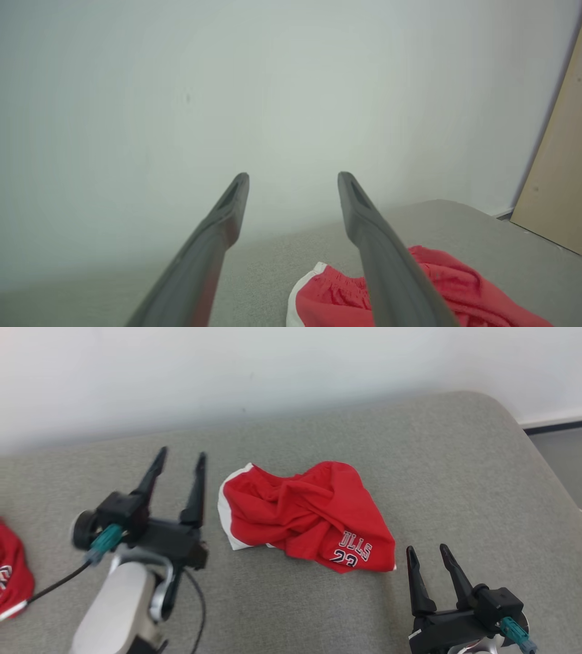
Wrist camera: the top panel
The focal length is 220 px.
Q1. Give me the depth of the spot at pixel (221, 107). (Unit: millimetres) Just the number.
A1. 441

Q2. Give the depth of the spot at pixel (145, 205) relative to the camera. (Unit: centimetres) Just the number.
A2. 44.5

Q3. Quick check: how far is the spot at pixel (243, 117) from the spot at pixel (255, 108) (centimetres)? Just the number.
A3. 3.1

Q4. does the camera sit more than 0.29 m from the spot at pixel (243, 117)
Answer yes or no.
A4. yes

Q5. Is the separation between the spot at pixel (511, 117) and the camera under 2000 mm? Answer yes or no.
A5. yes

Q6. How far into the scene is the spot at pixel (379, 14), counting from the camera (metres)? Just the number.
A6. 0.489

